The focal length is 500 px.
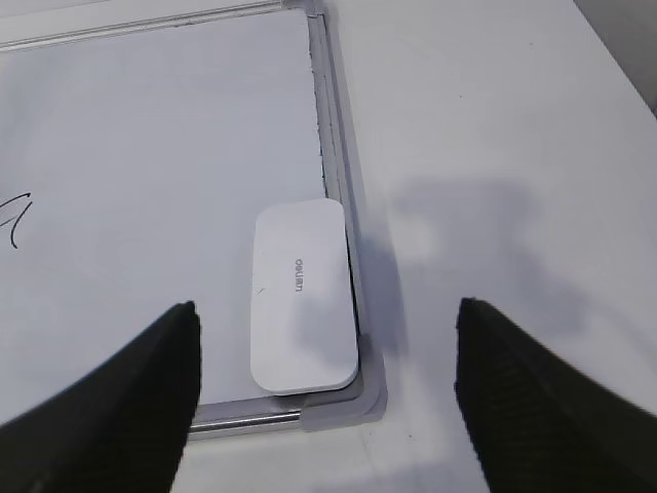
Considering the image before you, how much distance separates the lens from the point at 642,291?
32.6 cm

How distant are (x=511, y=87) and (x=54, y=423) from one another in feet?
1.482

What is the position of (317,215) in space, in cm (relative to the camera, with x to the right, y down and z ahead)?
(-0.9, -0.9, 34.2)

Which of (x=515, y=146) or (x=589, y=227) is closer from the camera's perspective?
(x=589, y=227)

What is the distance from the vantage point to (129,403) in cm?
8.1

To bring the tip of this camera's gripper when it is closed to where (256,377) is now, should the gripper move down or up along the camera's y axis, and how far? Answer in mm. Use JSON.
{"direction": "down", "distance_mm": 58}

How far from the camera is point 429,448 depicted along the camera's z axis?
28.7 cm

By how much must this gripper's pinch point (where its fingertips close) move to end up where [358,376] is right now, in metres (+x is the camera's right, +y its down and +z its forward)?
(0.017, 0.062, 0.174)

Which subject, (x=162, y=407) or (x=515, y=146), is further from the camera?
(x=515, y=146)

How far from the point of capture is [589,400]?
78 millimetres

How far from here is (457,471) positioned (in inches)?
10.97

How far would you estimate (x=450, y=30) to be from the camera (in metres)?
0.506

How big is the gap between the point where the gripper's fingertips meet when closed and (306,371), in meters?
0.166

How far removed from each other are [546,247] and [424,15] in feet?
0.966

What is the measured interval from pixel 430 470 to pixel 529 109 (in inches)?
11.85

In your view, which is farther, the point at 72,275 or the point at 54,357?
the point at 72,275

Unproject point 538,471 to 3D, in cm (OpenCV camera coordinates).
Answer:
(3.3, 3.9, 8.1)

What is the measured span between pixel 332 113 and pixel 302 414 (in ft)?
0.851

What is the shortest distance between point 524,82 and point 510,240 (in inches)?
6.77

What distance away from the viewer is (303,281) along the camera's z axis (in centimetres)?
30.7

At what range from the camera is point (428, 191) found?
0.391 meters

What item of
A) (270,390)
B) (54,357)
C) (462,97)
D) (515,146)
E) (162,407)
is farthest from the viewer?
(462,97)

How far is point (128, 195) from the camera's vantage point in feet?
1.354

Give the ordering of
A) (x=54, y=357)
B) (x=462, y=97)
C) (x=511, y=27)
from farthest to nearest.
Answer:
(x=511, y=27) > (x=462, y=97) > (x=54, y=357)

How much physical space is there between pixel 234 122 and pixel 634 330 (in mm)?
343

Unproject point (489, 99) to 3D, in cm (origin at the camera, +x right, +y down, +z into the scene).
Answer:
(13.9, -11.3, 44.3)

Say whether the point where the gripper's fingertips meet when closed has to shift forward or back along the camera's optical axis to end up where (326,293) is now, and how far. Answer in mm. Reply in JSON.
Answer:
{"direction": "forward", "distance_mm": 179}
